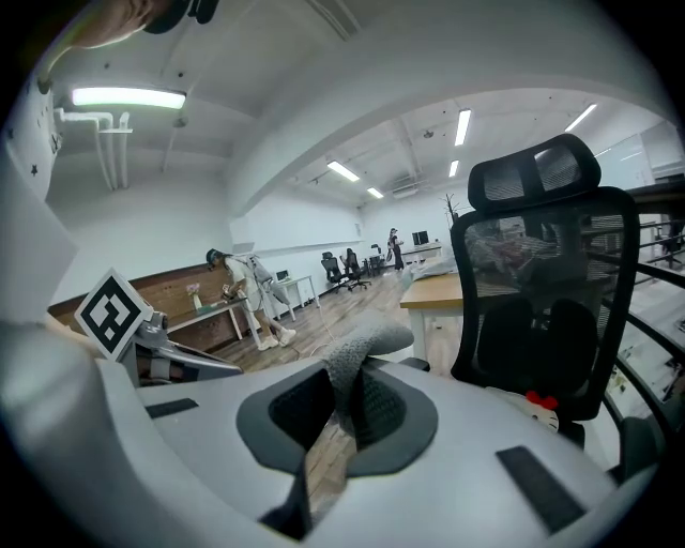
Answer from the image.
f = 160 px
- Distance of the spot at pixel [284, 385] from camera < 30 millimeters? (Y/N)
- N
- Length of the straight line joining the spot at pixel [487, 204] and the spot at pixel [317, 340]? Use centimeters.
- Estimated: 206.9 centimeters.
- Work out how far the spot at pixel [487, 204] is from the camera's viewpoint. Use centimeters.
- Estimated at 33.6 centimeters.
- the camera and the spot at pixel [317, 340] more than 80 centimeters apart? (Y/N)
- Y
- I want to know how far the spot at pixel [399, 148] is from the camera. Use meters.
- Approximately 3.105 meters.
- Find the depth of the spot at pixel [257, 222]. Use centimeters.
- It's roughly 287.3 centimeters from the lens.
